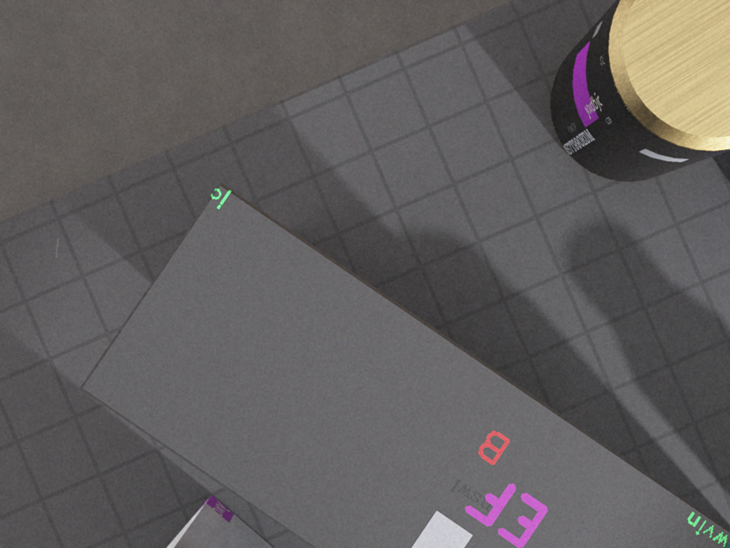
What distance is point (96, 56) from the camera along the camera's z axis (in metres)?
1.123

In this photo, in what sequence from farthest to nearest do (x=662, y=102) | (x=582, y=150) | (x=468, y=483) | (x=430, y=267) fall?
1. (x=430, y=267)
2. (x=582, y=150)
3. (x=662, y=102)
4. (x=468, y=483)

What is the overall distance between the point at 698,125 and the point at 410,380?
0.162m

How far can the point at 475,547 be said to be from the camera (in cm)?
22.6

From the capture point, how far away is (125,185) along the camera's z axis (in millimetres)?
428

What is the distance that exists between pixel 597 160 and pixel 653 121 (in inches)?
3.07

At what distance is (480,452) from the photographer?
0.227m

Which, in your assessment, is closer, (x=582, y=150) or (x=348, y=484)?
(x=348, y=484)

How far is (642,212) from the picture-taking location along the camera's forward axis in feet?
1.404

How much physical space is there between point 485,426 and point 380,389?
0.028m

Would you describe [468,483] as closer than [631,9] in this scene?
Yes

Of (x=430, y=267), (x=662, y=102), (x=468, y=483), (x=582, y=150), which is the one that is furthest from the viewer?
(x=430, y=267)

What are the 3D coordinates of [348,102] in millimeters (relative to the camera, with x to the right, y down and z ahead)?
(-8, -82, 428)

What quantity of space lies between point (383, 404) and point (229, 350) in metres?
0.042

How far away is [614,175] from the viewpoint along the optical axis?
411 mm

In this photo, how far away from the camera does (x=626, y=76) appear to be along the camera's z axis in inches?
12.54

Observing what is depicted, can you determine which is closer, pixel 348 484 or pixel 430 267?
pixel 348 484

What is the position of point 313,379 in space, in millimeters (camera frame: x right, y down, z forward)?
(-13, 27, 227)

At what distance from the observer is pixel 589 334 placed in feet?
1.402

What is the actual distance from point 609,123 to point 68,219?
25.3 cm

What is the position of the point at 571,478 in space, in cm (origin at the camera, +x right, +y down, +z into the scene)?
(5.2, 5.2, 22.7)

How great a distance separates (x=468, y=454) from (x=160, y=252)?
0.243 metres

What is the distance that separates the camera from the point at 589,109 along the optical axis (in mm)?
362
